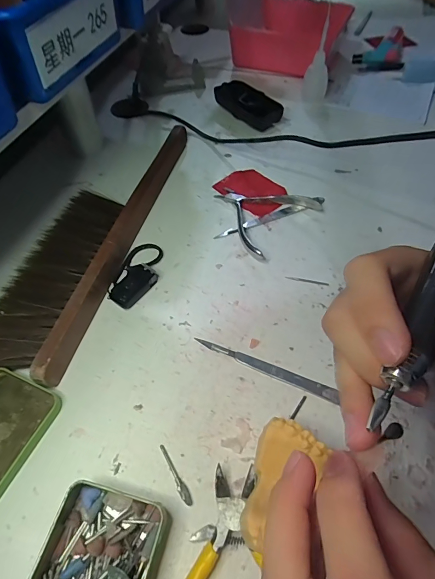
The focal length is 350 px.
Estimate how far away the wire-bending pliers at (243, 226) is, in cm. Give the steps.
Edge pixels: (214, 196), (324, 202)
True size across the line of sight ≈ 12.3 cm
Size in the image = √((324 - 214)² + (202 - 196)²) = 110 px
Distance = focal length × true size / size in the image = 350 × 12.3 / 110 = 39.1 cm
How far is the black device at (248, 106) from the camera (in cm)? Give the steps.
Edge pixels: (217, 86), (278, 122)
True size across the line of sight ≈ 10.4 cm
Size in the image = √((278 - 217)² + (122 - 86)²) = 71 px
Distance = focal length × true size / size in the image = 350 × 10.4 / 71 = 51.3 cm
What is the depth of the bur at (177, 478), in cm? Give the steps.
Edge pixels: (159, 445), (191, 506)
True size across the line of sight ≈ 4.8 cm
Size in the image = √((191 - 159)² + (506 - 445)²) = 69 px
Distance = focal length × true size / size in the image = 350 × 4.8 / 69 = 24.3 cm
